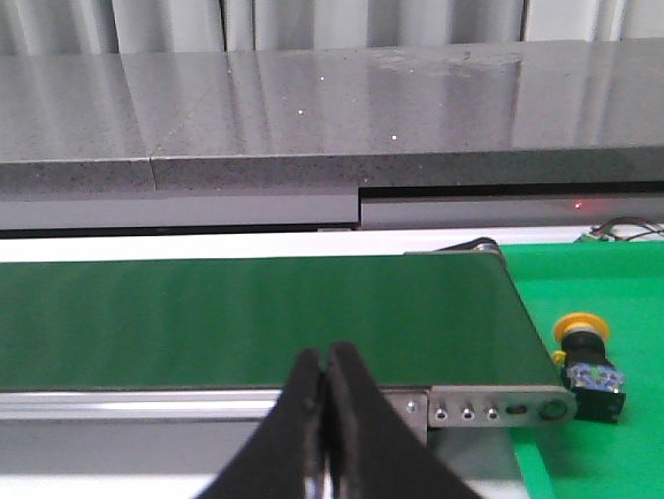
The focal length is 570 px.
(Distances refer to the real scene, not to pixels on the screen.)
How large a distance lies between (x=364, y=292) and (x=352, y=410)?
32.8 centimetres

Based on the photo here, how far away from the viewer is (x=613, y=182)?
0.62m

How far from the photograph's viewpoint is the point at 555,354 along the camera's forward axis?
40.9 centimetres

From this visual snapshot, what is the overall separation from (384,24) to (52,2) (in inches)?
26.92

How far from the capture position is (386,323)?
381 mm

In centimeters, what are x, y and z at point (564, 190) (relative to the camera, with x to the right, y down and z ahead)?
(25.6, -6.5, 63.2)

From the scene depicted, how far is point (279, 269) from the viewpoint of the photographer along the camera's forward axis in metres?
0.44

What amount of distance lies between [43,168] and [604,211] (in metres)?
0.61

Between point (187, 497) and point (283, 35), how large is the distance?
1007 millimetres

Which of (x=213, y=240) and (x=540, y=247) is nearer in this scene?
(x=540, y=247)

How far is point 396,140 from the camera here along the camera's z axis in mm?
626

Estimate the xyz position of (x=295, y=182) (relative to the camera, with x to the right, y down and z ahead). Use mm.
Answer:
(-40, -72, 610)

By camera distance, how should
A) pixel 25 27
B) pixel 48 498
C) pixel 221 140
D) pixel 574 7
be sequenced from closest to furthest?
1. pixel 48 498
2. pixel 221 140
3. pixel 574 7
4. pixel 25 27

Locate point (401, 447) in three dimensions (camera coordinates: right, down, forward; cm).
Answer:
(0.9, 2.6, 7.7)

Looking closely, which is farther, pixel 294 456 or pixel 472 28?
pixel 472 28

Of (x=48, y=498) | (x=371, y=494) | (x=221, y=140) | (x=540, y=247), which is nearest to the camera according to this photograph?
(x=371, y=494)

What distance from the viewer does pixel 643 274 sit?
53.6cm

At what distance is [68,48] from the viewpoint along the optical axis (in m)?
1.20

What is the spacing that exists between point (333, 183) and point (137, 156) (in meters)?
0.21

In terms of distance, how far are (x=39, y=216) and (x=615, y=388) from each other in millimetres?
595

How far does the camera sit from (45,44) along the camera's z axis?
1.18m

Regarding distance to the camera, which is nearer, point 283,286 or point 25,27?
point 283,286

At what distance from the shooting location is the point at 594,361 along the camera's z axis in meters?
0.40
